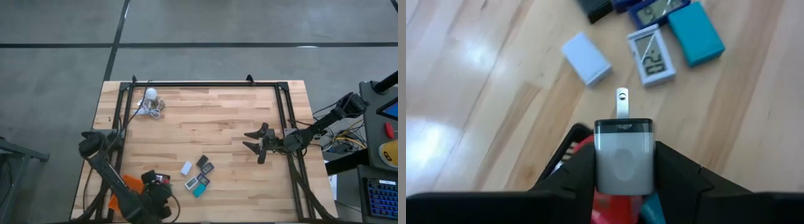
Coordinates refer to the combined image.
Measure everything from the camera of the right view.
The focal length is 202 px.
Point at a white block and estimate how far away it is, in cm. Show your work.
Pixel: (586, 58)
Edges: (573, 68), (597, 49)
Size in pixels = √((597 − 573)² + (68 − 49)²) = 31 px
Physical size ≈ 3.5 cm
Depth = focal length × physical size / size in pixels = 202 × 3.5 / 31 = 22.8 cm
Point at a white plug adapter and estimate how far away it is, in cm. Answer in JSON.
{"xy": [623, 155], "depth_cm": 8.9}
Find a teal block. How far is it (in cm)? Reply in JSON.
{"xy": [696, 33], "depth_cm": 20.7}
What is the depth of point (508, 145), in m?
0.252
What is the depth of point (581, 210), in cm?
6.8
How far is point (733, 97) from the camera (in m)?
0.201
